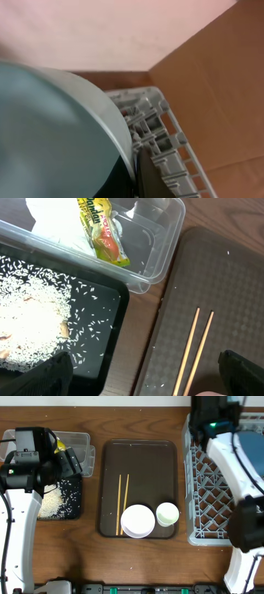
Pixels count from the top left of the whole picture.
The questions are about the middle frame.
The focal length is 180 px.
Along the optical axis, what's the offset from the spot at (39, 370) to the napkin at (54, 220), in cm? Return JSON. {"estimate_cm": 20.7}
Is the separation between the black tray at (115, 330) and the camera under 20 cm? Return JSON. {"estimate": false}
camera to the spot at (116, 224) distance pls
Use cm. Return JSON. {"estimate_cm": 29.2}
